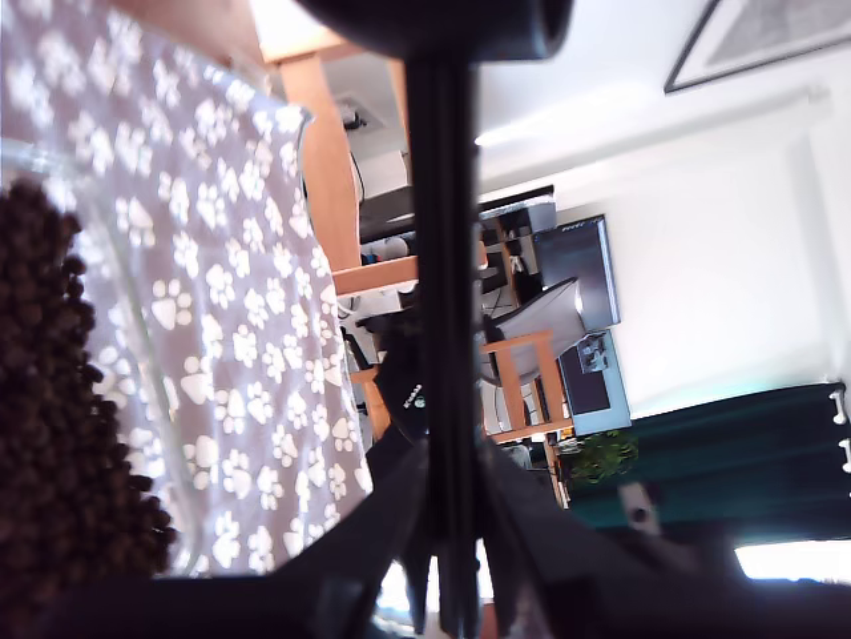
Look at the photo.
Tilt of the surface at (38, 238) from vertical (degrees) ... 75 degrees
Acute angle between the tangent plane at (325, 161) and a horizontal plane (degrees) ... 70 degrees
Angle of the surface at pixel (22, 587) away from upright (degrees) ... 77 degrees
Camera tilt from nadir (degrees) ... 76 degrees
